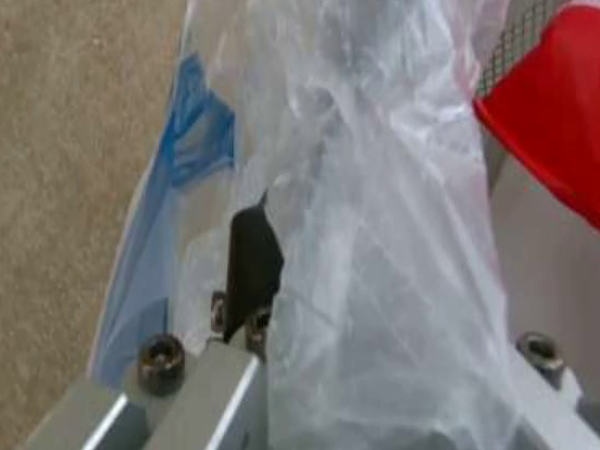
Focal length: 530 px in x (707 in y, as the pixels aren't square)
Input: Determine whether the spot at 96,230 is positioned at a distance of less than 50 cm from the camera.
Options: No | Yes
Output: Yes
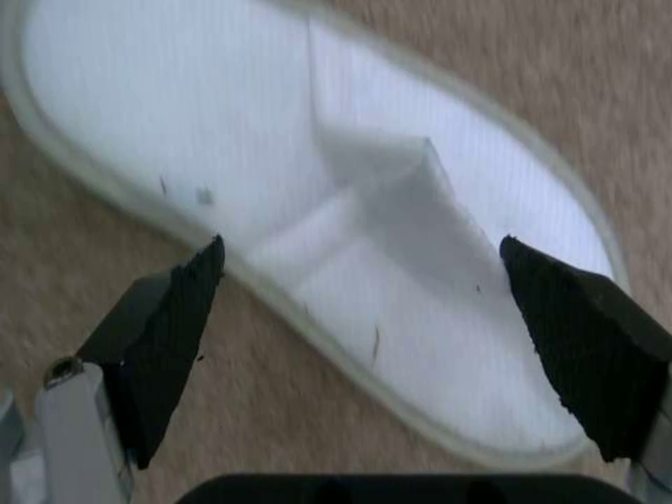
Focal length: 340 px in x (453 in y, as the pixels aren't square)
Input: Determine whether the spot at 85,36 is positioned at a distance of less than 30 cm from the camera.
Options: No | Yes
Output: Yes
